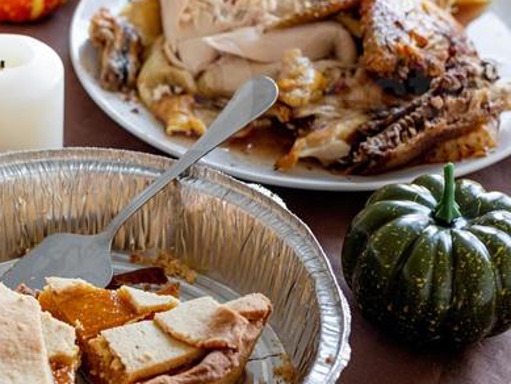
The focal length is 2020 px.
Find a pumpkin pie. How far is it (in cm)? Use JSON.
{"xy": [34, 355], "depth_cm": 84.6}
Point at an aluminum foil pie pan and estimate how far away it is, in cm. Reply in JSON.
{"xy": [172, 228], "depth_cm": 94.9}
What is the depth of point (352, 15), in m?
1.04
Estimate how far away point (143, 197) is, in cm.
93.4
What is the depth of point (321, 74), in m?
1.02
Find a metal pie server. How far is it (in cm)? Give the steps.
Location: (99, 246)
Edge pixels: (7, 286), (275, 86)
Size in pixels = sqrt((275 - 7)^2 + (286 - 86)^2) = 334 px
Actual size ≈ 15.5 cm
Distance = focal length * actual size / size in pixels = 2020 * 15.5 / 334 = 93.7 cm
